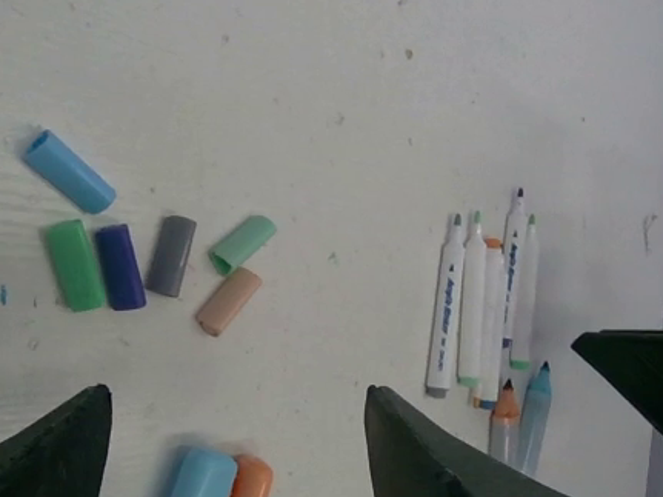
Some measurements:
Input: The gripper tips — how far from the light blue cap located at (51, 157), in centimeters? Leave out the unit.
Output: 10.4
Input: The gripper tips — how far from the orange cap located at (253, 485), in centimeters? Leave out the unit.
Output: 11.5
